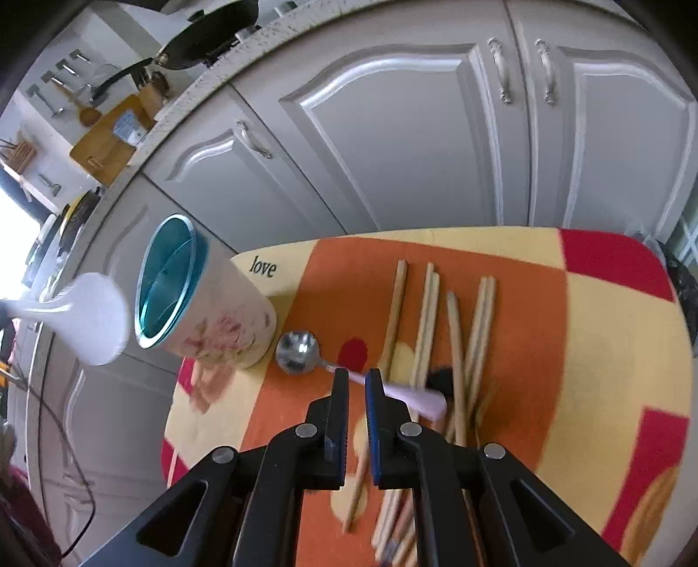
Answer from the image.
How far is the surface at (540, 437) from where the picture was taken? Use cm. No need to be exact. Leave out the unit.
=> 14
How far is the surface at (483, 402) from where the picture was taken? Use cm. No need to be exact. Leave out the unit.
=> 16
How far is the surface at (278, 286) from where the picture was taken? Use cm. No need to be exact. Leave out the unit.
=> 31
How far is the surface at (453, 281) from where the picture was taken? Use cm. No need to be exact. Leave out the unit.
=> 22
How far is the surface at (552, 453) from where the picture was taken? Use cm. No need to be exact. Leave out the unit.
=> 13
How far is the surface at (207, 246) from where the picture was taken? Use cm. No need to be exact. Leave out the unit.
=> 20
